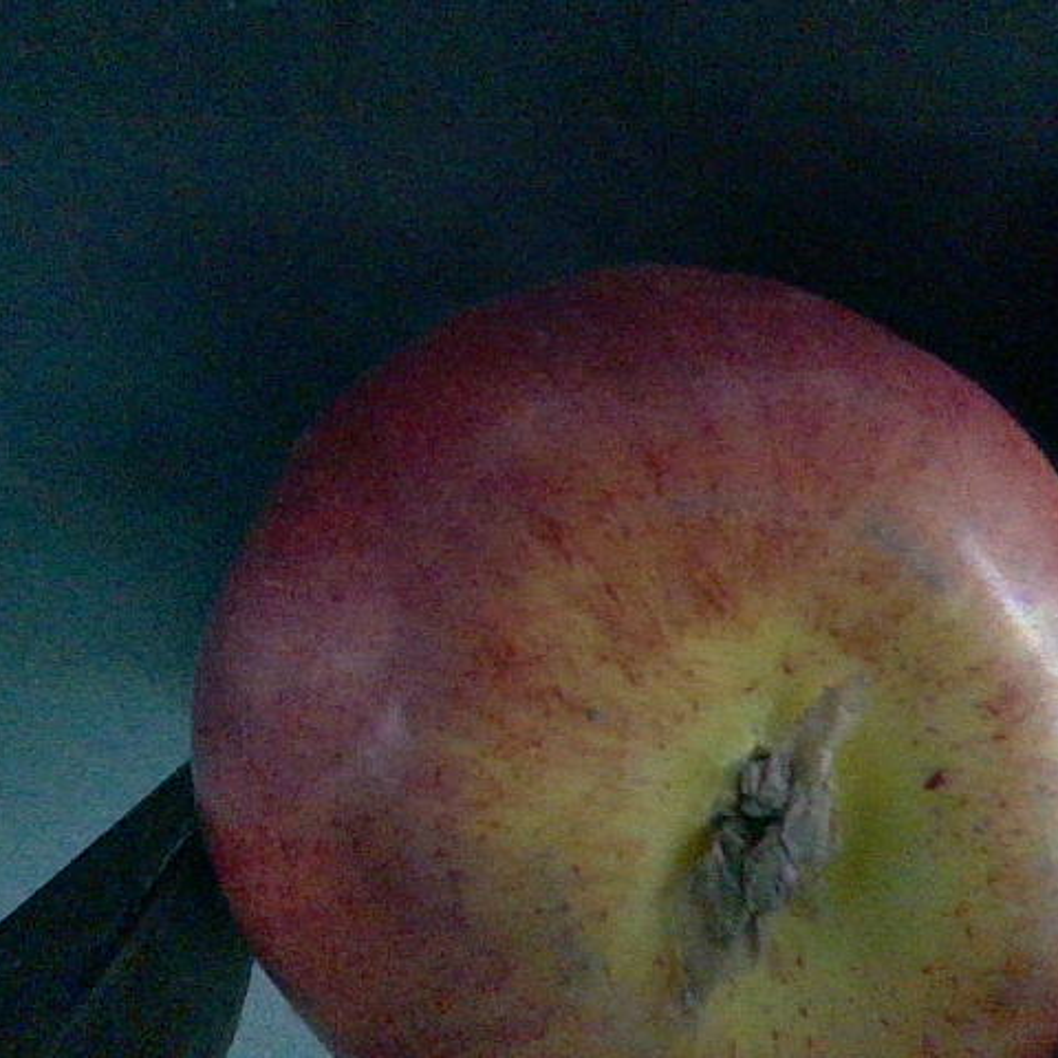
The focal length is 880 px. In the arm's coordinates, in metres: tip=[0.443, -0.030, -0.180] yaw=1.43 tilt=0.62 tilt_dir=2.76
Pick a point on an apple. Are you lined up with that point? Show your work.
Apple: at (679, 686)
Going straight down, the gripper lands at: (616, 736)
Error right in the picture ≈ -0.007 m, ignoring height (the point only appears right of the landing spot because of the viewpoint)
Error up in the picture ≈ 0.010 m
Picture right, in the arm's axes = (cos(yaw), sin(yaw)) = (cos(1.43), sin(1.43)) = (0.140, 0.990)
Picture up, in the arm's axes = (-sin(yaw), cos(yaw)) = (-0.990, 0.140)
Move = error right × picture right + error up × picture up = -0.007 × (0.140, 0.990) + 0.010 × (-0.990, 0.140) = (-0.011, -0.006) m
New position = tip + move = (0.443, -0.030) + (-0.011, -0.006) = (0.432, -0.036) m
Distance to move = √((-0.011)² + (-0.006)²) = 0.013 m
Lined up (within 0.02 m)? 0.013 < 0.02, so yes
